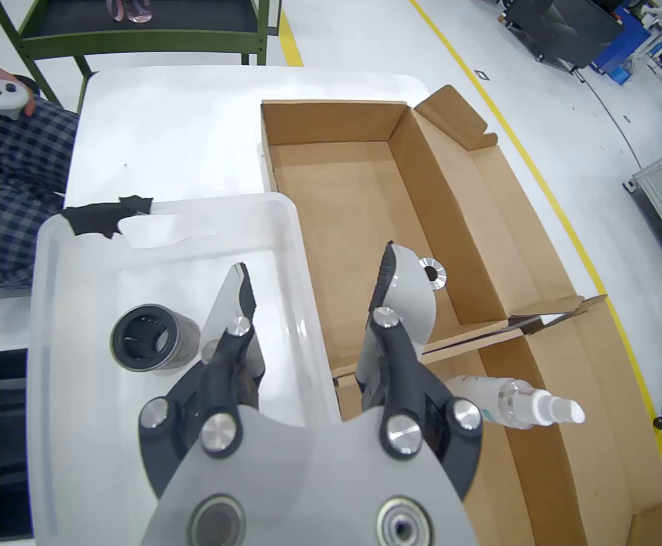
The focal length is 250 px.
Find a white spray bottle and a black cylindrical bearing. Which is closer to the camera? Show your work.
White spray bottle: at (512, 400), depth ≈ 18.7 cm
Black cylindrical bearing: at (154, 338), depth ≈ 22.7 cm
Compare the depths: 18.7 < 22.7
Closer: white spray bottle
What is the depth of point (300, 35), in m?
1.53
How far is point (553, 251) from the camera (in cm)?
39.9
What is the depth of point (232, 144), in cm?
35.1
